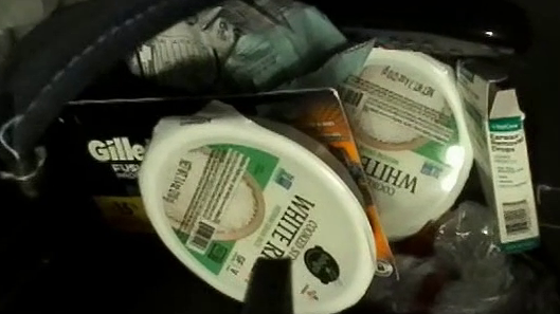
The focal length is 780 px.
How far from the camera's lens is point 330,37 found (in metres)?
0.43

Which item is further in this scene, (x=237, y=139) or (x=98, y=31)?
(x=237, y=139)

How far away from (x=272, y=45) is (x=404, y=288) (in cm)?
19.3

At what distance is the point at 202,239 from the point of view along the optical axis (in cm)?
45.9

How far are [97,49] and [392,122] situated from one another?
30.6 cm

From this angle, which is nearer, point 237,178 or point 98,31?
point 98,31

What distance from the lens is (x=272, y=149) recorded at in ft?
1.27

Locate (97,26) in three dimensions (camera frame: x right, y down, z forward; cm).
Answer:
(-5.6, -4.0, 24.9)

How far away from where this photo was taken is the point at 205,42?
17.82 inches

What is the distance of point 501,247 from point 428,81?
12.7 centimetres

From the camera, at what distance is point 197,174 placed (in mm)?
422

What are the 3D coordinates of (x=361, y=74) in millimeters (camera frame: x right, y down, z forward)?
(54, -54, 506)

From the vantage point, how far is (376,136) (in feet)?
1.72

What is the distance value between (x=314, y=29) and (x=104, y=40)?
20.6 cm

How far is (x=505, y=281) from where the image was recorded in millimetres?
520

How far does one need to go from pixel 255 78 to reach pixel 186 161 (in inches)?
2.30

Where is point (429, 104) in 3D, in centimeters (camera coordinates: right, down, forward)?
(10.0, -3.5, 51.4)

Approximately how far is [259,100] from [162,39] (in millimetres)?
86

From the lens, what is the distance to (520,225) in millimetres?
516

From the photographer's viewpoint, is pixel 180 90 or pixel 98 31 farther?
pixel 180 90

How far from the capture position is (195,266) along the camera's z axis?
0.47m
